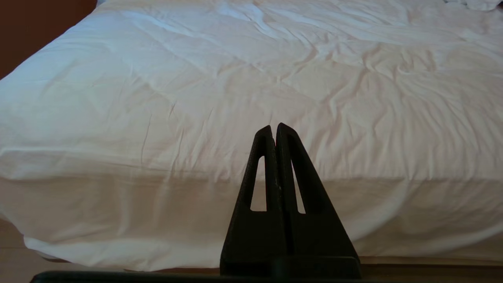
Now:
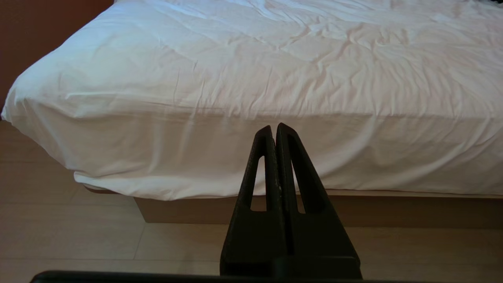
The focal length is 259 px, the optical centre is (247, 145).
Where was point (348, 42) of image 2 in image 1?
[365, 70]
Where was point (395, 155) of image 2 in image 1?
[429, 224]
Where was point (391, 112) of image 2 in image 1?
[429, 175]
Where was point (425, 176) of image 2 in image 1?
[465, 245]
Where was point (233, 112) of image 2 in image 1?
[220, 177]
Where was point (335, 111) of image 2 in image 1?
[356, 175]
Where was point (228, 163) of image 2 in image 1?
[216, 230]
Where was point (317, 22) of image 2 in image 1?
[326, 41]
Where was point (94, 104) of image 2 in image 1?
[36, 163]
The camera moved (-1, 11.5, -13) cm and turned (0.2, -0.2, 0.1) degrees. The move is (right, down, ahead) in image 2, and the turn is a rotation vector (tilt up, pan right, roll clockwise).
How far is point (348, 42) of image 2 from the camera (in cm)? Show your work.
In image 1: (365, 70)
Lens distortion: small
Without the rotation = (365, 70) rotated by (-0.2, 0.2, -0.1) degrees = (366, 71)
Parallax in y = 71 - 42 = 29 px
Pixels from centre = 71 - 145 = -74 px
Depth = (focal length * move down - pixels from centre * move ahead) / parallax = (259 * 11.5 - (-74) * (-13)) / 29 = (2978.5 - 962) / 29 = 2016.5 / 29 = 69.5 cm
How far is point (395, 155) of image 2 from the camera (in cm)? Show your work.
In image 1: (429, 224)
Lens distortion: small
Without the rotation = (429, 224) rotated by (-0.2, 0.2, -0.1) degrees = (431, 225)
Parallax in y = 225 - 155 = 70 px
Pixels from centre = 225 - 145 = 80 px
Depth = (focal length * move down - pixels from centre * move ahead) / parallax = (259 * 11.5 - 80 * (-13)) / 70 = (2978.5 - (-1040)) / 70 = 4018.5 / 70 = 57.4 cm
